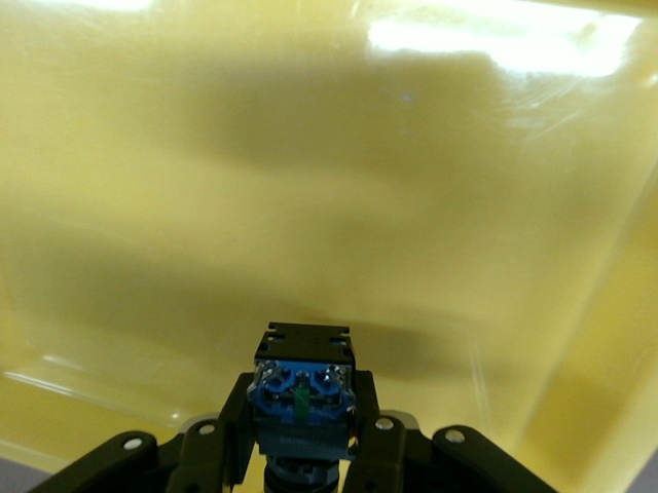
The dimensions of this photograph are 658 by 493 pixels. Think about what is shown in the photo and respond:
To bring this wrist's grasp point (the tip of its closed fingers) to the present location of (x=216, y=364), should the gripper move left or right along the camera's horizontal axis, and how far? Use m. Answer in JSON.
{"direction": "left", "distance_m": 0.044}

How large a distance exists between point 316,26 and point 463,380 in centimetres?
14.6

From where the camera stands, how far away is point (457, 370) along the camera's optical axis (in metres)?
0.165

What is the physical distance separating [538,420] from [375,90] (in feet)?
0.477

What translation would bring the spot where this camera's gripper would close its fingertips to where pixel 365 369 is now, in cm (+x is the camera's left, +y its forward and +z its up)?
(-2.6, 1.0, 0.7)

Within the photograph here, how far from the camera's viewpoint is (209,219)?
160 millimetres

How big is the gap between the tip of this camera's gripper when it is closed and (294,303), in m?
0.037

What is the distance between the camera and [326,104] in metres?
0.134

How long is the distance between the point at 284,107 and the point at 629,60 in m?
0.104

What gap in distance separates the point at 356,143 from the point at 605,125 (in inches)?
3.02

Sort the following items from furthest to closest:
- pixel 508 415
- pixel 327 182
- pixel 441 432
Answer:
pixel 508 415, pixel 327 182, pixel 441 432

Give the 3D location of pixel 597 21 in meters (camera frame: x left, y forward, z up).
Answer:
(-0.075, 0.110, 0.064)

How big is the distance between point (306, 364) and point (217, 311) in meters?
0.064

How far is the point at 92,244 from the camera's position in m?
0.177

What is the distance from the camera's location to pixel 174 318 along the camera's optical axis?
0.185m

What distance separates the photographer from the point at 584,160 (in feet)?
0.409

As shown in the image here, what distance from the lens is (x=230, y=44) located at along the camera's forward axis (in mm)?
132

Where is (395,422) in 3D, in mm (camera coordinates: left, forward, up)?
(-19, 117, -52)

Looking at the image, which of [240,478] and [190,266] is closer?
[240,478]

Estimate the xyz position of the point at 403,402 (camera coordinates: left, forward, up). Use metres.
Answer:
(-0.032, 0.177, -0.069)

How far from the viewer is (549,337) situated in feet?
0.495

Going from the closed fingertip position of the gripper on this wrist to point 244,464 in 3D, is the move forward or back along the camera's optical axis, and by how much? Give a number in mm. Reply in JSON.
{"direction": "back", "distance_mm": 35}

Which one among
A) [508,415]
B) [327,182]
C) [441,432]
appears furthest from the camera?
[508,415]

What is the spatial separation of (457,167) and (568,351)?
0.270 feet

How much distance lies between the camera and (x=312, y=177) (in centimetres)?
14.5

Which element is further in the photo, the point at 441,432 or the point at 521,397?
the point at 521,397
